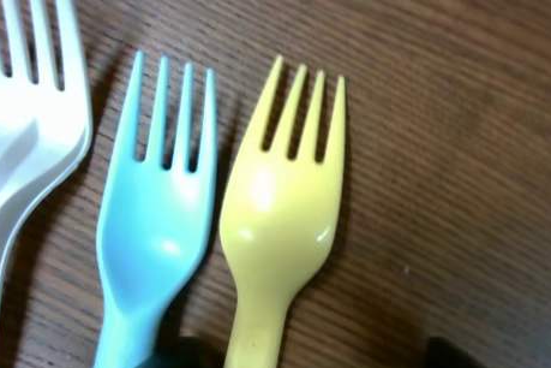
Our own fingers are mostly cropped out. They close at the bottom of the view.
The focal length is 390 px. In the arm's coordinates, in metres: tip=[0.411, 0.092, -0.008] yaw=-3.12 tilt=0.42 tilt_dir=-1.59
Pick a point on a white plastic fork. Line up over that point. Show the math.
White plastic fork: pixel (30, 138)
Going straight down, the gripper lands at: (311, 348)
Error right in the picture: about -0.069 m
Error up in the picture: about 0.051 m
Picture right, in the arm's axes = (cos(yaw), sin(yaw)) = (cos(-3.12), sin(-3.12)) = (-1.000, -0.022)
Picture up, in the arm's axes = (-sin(yaw), cos(yaw)) = (0.022, -1.000)
Move = error right * picture right + error up * picture up = -0.069 * (-1.000, -0.022) + 0.051 * (0.022, -1.000) = (0.070, -0.049) m
New position = tip + move = (0.411, 0.092) + (0.070, -0.049) = (0.481, 0.043) m
Distance to move = sqrt(0.070^2 + (-0.049)^2) = 0.085 m
Already lined up (within 0.02 m)? 0.085 >= 0.02, so no
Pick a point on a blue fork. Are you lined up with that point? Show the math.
Blue fork: pixel (155, 214)
Going straight down, the gripper lands at: (311, 348)
Error right in the picture: about -0.037 m
Error up in the picture: about 0.034 m
Picture right, in the arm's axes = (cos(yaw), sin(yaw)) = (cos(-3.12), sin(-3.12)) = (-1.000, -0.022)
Picture up, in the arm's axes = (-sin(yaw), cos(yaw)) = (0.022, -1.000)
Move = error right * picture right + error up * picture up = -0.037 * (-1.000, -0.022) + 0.034 * (0.022, -1.000) = (0.038, -0.033) m
New position = tip + move = (0.411, 0.092) + (0.038, -0.033) = (0.449, 0.059) m
Distance to move = sqrt(0.038^2 + (-0.033)^2) = 0.050 m
Lined up (within 0.02 m)? 0.050 >= 0.02, so no
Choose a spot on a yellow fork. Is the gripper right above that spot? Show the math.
Yellow fork: pixel (283, 191)
Going straight down, the gripper lands at: (311, 348)
Error right in the picture: about -0.007 m
Error up in the picture: about 0.039 m
Picture right, in the arm's axes = (cos(yaw), sin(yaw)) = (cos(-3.12), sin(-3.12)) = (-1.000, -0.022)
Picture up, in the arm's axes = (-sin(yaw), cos(yaw)) = (0.022, -1.000)
Move = error right * picture right + error up * picture up = -0.007 * (-1.000, -0.022) + 0.039 * (0.022, -1.000) = (0.008, -0.039) m
New position = tip + move = (0.411, 0.092) + (0.008, -0.039) = (0.419, 0.053) m
Distance to move = sqrt(0.008^2 + (-0.039)^2) = 0.040 m
Lined up (within 0.02 m)? 0.040 >= 0.02, so no
